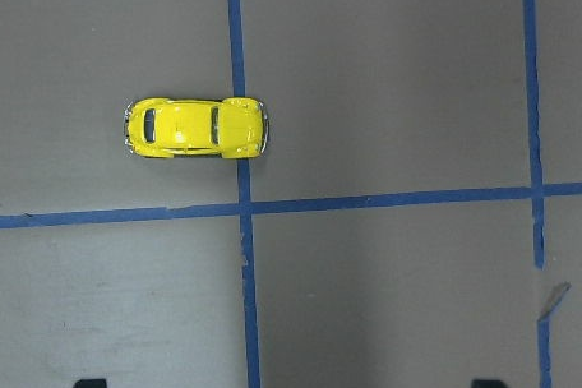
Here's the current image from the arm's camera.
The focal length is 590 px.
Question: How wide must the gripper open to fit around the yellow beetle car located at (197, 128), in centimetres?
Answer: 4.2

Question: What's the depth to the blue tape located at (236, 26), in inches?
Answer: 18.9

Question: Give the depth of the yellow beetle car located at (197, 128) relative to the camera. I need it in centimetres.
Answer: 44.8

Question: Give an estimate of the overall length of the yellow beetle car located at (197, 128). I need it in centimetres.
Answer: 11.1

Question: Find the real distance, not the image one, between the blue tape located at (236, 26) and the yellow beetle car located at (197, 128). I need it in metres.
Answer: 0.096

